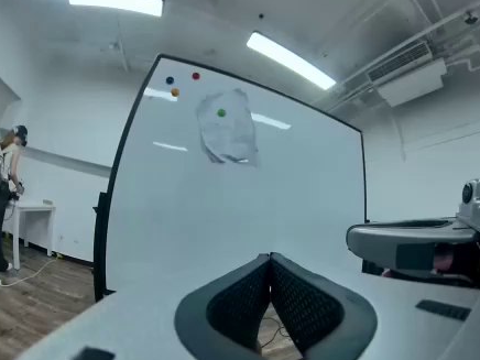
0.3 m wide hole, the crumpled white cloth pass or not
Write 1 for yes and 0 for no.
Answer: 1
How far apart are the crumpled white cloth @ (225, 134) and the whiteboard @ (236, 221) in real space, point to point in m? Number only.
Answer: 0.337
